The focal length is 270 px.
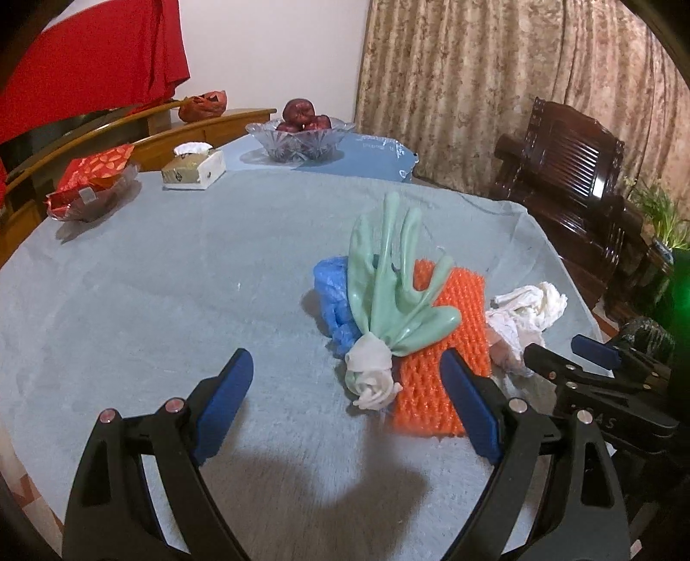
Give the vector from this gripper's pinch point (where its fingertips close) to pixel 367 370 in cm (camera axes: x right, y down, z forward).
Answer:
(1.3, 1.7, 2.4)

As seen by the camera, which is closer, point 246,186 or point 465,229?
point 465,229

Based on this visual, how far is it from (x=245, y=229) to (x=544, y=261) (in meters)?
0.407

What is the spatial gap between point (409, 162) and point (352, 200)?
630mm

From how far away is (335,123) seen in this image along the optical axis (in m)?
0.623

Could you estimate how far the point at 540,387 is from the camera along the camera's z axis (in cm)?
17.3

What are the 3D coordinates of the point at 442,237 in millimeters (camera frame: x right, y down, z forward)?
(126, -60, 333)

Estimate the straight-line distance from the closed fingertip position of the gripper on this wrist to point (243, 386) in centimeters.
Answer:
5.4

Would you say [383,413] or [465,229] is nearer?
[383,413]

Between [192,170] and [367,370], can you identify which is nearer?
[367,370]

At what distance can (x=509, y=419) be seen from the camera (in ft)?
0.209

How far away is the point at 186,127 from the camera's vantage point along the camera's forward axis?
0.871 metres

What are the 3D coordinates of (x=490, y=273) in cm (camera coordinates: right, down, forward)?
(17.3, -1.2, 28.6)

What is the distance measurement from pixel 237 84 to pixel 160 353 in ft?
5.918

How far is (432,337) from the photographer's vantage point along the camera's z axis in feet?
0.536

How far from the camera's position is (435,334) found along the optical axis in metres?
0.164

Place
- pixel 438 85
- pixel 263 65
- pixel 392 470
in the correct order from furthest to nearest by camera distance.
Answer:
pixel 438 85
pixel 263 65
pixel 392 470

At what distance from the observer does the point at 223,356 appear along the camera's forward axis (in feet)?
0.609

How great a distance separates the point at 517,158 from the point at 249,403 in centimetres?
134.3

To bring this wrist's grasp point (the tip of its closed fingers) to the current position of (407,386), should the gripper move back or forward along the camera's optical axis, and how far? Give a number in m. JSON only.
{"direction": "forward", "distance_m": 0.027}

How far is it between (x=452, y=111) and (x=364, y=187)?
1.910 m

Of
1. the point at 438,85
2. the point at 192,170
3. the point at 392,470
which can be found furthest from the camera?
the point at 438,85

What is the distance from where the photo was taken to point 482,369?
164 millimetres

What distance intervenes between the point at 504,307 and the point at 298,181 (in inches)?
14.82

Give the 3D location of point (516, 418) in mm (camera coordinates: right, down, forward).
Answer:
(52, 41, 61)

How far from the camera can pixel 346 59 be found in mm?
1723

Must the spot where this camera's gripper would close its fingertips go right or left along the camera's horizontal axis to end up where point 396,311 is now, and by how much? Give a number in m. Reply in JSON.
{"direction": "right", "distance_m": 0.032}
